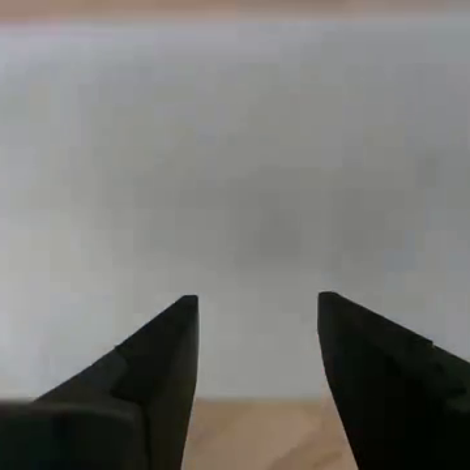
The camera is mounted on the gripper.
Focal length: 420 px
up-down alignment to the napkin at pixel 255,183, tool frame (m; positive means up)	0.026
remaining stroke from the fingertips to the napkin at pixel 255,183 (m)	0.035
